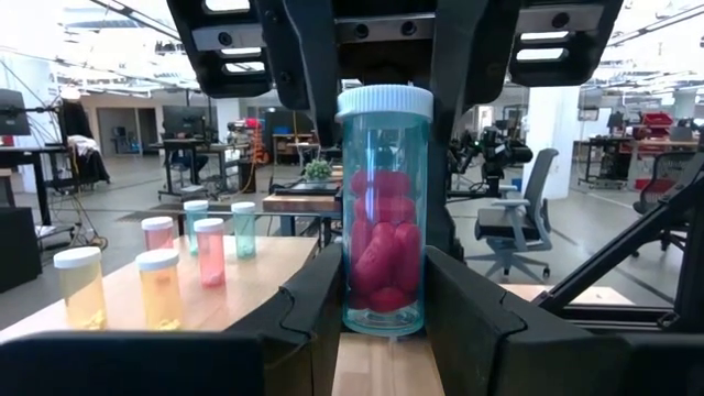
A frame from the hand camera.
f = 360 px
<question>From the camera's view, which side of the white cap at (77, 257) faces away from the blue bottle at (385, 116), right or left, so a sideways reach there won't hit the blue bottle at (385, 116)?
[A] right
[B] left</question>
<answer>B</answer>
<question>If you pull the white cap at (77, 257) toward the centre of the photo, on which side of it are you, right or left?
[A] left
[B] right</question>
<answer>B</answer>
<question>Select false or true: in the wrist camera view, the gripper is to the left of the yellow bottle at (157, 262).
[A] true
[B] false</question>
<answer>B</answer>
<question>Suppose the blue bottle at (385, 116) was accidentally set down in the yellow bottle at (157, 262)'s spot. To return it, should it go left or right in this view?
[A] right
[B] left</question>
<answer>A</answer>
